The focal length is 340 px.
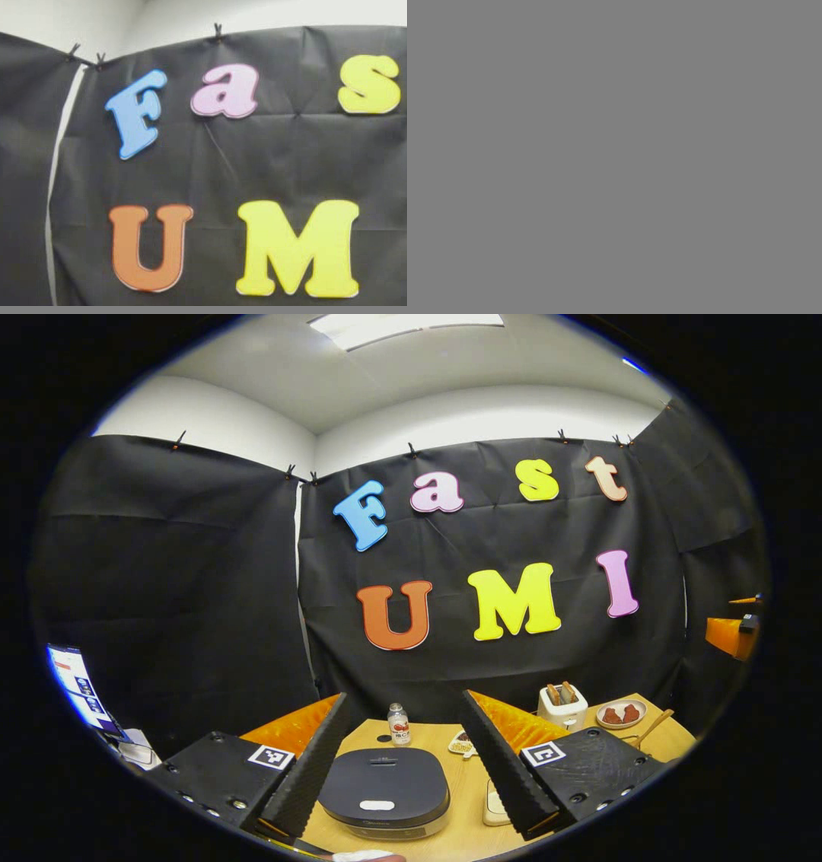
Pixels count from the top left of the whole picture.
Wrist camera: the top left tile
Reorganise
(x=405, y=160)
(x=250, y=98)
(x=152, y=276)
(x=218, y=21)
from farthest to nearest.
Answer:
(x=218, y=21)
(x=250, y=98)
(x=152, y=276)
(x=405, y=160)

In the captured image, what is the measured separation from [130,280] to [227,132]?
631mm

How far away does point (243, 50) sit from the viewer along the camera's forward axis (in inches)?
49.57

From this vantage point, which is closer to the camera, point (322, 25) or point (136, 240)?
point (136, 240)

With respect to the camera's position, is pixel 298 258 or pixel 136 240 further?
pixel 136 240

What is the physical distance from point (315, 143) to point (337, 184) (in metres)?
0.164

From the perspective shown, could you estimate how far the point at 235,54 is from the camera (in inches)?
49.72

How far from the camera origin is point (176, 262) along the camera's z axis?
0.994 meters

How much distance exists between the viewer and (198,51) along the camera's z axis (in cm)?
134.0

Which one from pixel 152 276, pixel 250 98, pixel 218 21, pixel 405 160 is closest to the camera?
pixel 405 160

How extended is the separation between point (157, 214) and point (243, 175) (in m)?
0.310

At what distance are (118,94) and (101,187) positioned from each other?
44.6cm

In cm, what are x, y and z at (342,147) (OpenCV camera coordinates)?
(41.2, -2.7, 95.1)

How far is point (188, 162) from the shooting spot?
1.116 meters

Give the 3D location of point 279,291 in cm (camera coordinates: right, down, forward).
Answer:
(20.3, 44.2, 84.9)

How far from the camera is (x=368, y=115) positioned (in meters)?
0.961

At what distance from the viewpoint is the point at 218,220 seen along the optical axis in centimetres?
101.0

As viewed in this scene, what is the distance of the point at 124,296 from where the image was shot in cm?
101.9

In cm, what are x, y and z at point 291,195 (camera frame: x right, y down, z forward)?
(26.1, 14.3, 95.8)

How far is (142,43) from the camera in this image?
1.649m

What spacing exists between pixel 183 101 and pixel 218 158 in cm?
30.1

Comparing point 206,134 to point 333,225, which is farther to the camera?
point 206,134

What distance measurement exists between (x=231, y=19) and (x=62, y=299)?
1.467 m
